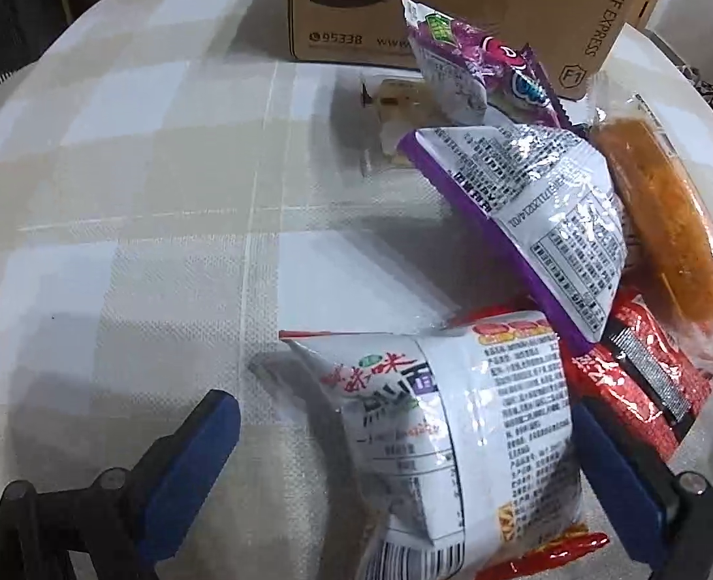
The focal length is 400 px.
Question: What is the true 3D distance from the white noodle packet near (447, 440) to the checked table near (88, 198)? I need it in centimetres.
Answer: 20.6

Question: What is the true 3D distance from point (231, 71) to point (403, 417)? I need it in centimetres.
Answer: 24.4

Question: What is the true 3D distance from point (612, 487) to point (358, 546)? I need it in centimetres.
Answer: 8.3

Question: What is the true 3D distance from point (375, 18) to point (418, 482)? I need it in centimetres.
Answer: 22.7

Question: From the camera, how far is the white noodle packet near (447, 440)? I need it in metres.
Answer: 0.088

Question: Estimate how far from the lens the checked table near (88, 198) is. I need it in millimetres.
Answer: 177

